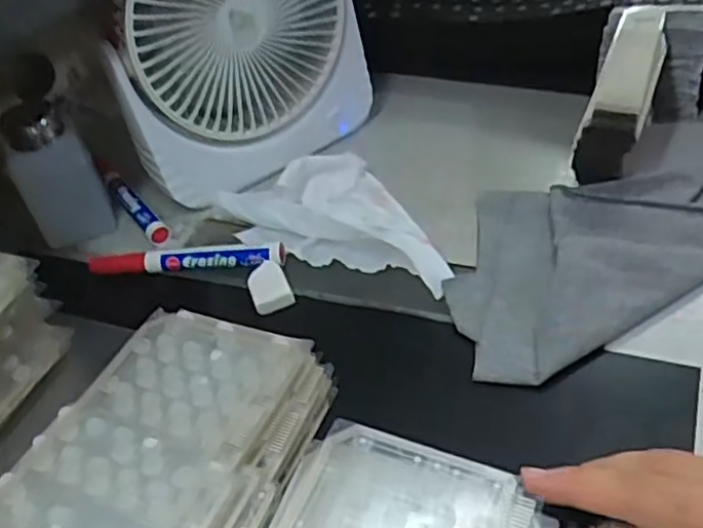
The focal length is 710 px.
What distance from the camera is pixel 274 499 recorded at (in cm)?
34.7

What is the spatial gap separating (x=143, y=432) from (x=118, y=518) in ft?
0.158

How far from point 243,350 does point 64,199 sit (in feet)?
0.754

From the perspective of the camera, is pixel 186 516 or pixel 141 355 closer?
pixel 186 516

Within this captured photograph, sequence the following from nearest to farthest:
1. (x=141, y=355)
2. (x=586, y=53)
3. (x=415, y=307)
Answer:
1. (x=141, y=355)
2. (x=415, y=307)
3. (x=586, y=53)

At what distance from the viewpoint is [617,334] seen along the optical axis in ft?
1.315

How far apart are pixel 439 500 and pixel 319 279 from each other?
0.654 ft

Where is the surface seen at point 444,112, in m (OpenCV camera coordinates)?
(0.083, -0.135, 0.634)

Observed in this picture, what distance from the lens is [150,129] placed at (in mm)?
511

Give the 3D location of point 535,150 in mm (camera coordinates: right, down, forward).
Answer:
(147, -91, 569)

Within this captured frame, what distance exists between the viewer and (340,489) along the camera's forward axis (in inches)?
13.04

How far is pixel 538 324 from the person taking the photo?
408 mm

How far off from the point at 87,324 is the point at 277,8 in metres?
0.260

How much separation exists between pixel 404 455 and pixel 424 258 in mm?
159

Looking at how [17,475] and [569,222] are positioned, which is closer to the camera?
[17,475]

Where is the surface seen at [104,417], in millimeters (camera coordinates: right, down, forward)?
(-131, 81, 377)

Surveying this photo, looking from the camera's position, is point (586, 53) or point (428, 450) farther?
point (586, 53)

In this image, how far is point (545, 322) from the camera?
406 mm

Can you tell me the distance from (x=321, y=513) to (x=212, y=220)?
29.1 cm

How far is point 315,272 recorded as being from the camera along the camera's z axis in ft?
1.598

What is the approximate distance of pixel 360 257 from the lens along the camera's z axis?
19.11 inches

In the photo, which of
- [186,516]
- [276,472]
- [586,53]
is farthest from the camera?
[586,53]

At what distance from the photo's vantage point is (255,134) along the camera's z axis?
553 mm
